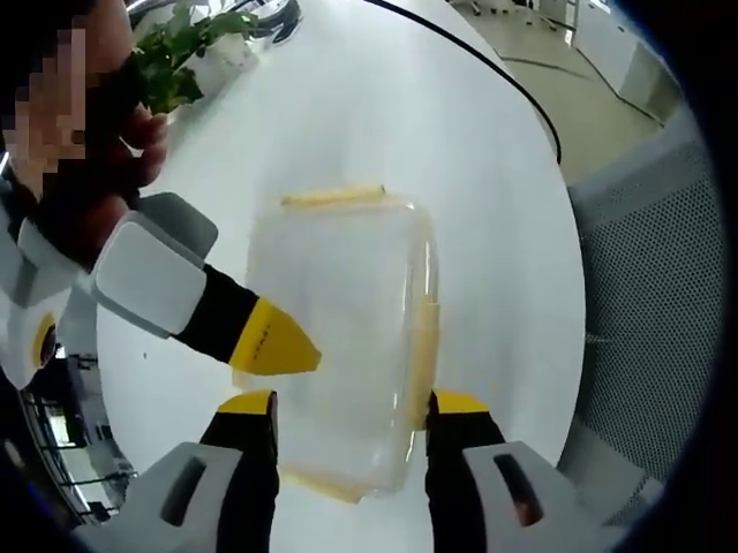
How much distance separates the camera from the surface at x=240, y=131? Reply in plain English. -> The surface at x=240, y=131 has a depth from the camera of 28.3 cm.
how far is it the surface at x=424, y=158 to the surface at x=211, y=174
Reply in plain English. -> As the crow flies, the surface at x=424, y=158 to the surface at x=211, y=174 is 29.6 cm.
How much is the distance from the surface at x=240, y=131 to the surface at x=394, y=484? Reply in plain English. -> The surface at x=394, y=484 lies at a distance from the surface at x=240, y=131 of about 46.7 cm.
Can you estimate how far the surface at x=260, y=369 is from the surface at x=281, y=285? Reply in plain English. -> The surface at x=281, y=285 and the surface at x=260, y=369 sit about 15.2 cm from each other.
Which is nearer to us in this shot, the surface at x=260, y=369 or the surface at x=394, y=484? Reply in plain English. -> Between the surface at x=260, y=369 and the surface at x=394, y=484, the one closer to the camera is the surface at x=260, y=369.
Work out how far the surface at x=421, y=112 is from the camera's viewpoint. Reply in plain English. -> Looking through the camera, the surface at x=421, y=112 is about 20.0 cm away.
